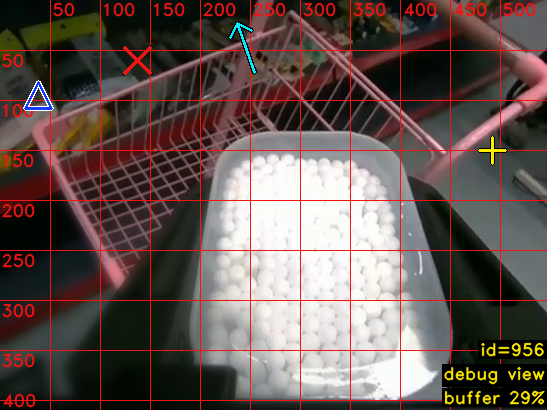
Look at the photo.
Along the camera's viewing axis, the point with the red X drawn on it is 0.809 m out.
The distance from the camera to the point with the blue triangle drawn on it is 0.690 m.
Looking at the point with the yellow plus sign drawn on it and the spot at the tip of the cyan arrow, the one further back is the point with the yellow plus sign drawn on it.
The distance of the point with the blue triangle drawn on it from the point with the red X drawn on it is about 0.213 m.
